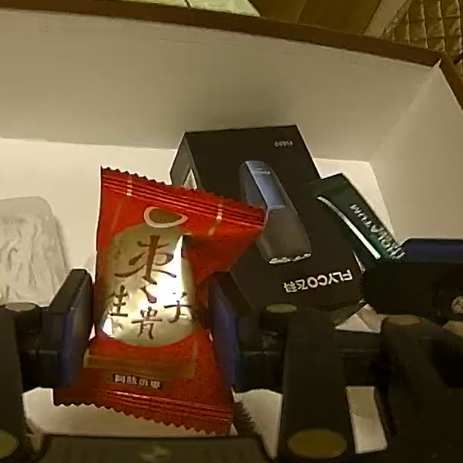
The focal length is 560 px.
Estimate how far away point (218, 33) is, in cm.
30.8
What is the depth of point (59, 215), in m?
0.33
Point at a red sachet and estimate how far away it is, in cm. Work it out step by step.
Pixel: (160, 238)
Edge pixels: (141, 416), (189, 190)
Apparent size = √((189 − 141)² + (416 − 190)²) = 231 px
Physical size ≈ 6.6 cm
Distance from the camera = focal length × physical size / apparent size = 560 × 6.6 / 231 = 16.0 cm
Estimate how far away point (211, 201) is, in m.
0.16
